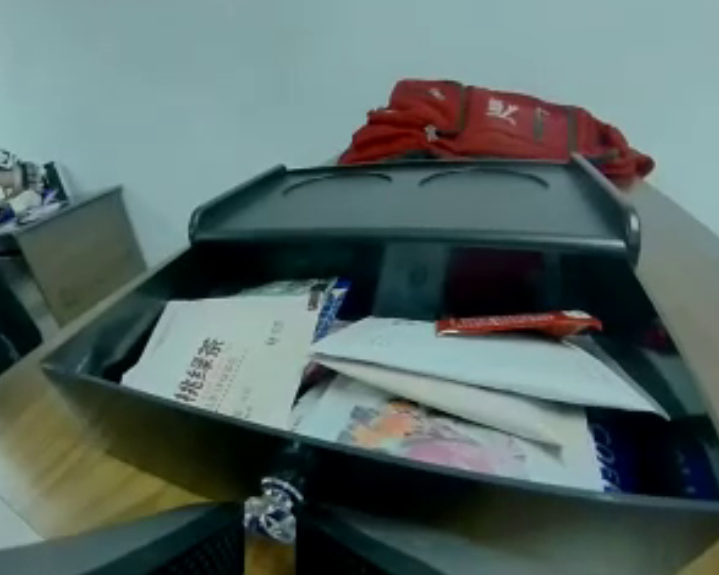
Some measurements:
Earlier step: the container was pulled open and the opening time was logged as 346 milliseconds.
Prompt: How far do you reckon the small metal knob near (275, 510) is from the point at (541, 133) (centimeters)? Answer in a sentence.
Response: The actual distance between the small metal knob near (275, 510) and the point at (541, 133) is close to 60.7 cm.

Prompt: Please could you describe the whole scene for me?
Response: An open black container on a wooden surface holds white packets, a floral-printed item and a narrow red packet. A bunched red fabric item lies behind it against a pale wall. Another desk with some clutter on it is visible on the left.

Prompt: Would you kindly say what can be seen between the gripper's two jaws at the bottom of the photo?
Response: A shiny, faceted knob

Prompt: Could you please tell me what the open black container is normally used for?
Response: Storing small items

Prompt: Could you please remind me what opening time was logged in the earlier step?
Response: The logged opening time was 346 milliseconds.

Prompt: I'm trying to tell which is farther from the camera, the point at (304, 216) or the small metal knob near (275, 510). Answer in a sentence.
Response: Out of the point at (304, 216) and the small metal knob near (275, 510), the one further from the camera is the point at (304, 216).

